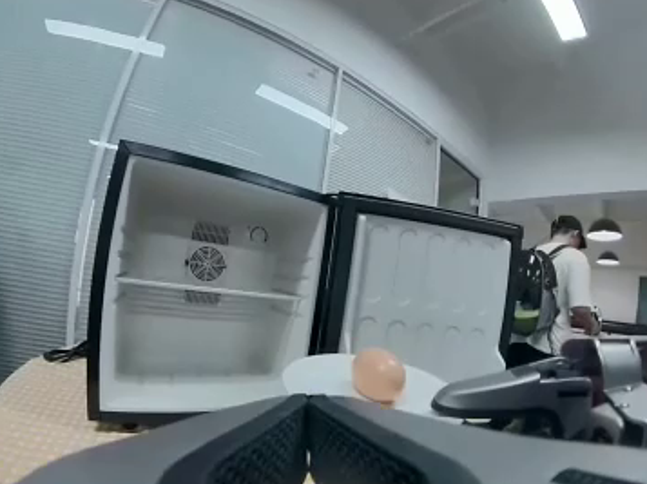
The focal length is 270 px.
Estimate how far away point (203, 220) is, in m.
0.637
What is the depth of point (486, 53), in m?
2.145
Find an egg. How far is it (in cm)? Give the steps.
Position in the image: (379, 376)
Endpoints: (352, 377), (405, 377)
Apparent span = 405 - 352 = 53 px
Real span ≈ 4.2 cm
Depth = focal length · real span / apparent span = 270 · 4.2 / 53 = 21.4 cm
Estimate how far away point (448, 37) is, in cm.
206.9
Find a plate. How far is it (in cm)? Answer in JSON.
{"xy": [321, 377], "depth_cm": 23.0}
